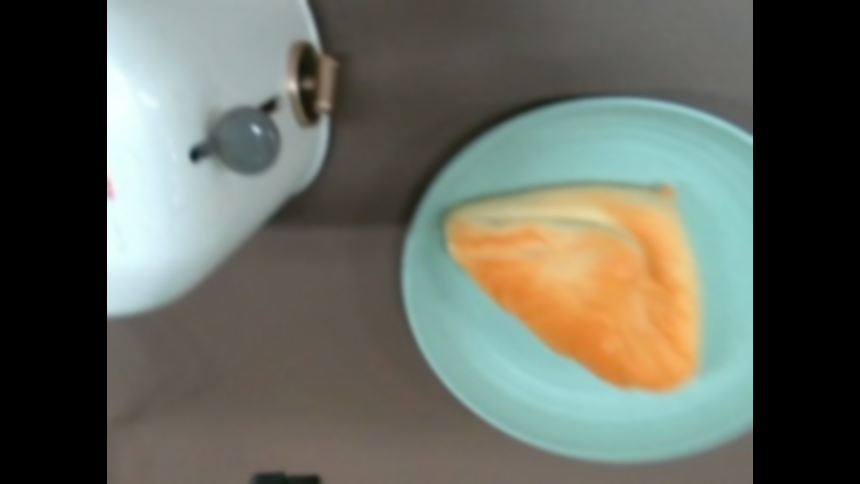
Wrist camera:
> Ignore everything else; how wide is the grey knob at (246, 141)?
Measured across, the grey knob at (246, 141) comes to 2.3 centimeters.
